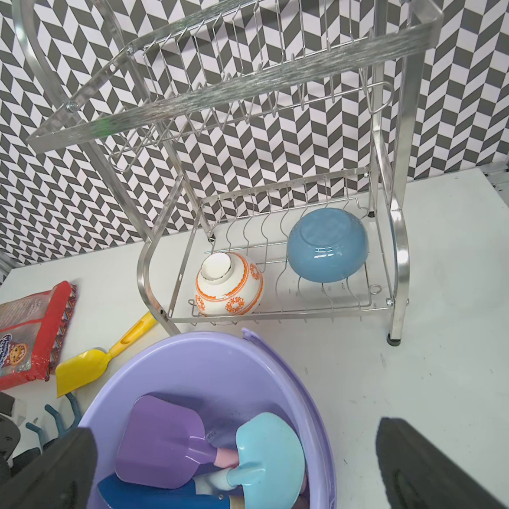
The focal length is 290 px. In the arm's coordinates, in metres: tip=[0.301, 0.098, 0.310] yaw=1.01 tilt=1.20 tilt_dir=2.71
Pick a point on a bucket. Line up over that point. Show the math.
Bucket: at (207, 357)
Going straight down, the gripper lands at: (297, 500)
Offset right in the picture ~ -0.064 m
Offset up in the picture ~ 0.104 m
Picture right, in the arm's axes = (cos(yaw), sin(yaw)) = (cos(1.01), sin(1.01)) = (0.532, 0.847)
Picture up, in the arm's axes = (-sin(yaw), cos(yaw)) = (-0.847, 0.532)
Move = offset right * picture right + offset up * picture up = -0.064 * (0.532, 0.847) + 0.104 * (-0.847, 0.532) = (-0.122, 0.001) m
Target = tip + move = (0.301, 0.098) + (-0.122, 0.001) = (0.179, 0.099) m
Length of the move = sqrt((-0.122)**2 + 0.001**2) = 0.122 m
Already lined up (within 0.02 m)? 0.122 >= 0.02, so no
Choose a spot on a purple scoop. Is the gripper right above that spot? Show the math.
Purple scoop: at (161, 441)
Going straight down, the gripper lands at: (297, 500)
Offset right in the picture ~ -0.125 m
Offset up in the picture ~ 0.045 m
Picture right, in the arm's axes = (cos(yaw), sin(yaw)) = (cos(1.01), sin(1.01)) = (0.532, 0.847)
Picture up, in the arm's axes = (-sin(yaw), cos(yaw)) = (-0.847, 0.532)
Move = offset right * picture right + offset up * picture up = -0.125 * (0.532, 0.847) + 0.045 * (-0.847, 0.532) = (-0.105, -0.082) m
Target = tip + move = (0.301, 0.098) + (-0.105, -0.082) = (0.196, 0.016) m
Length of the move = sqrt((-0.105)**2 + (-0.082)**2) = 0.133 m
Lined up (within 0.02 m)? 0.133 >= 0.02, so no
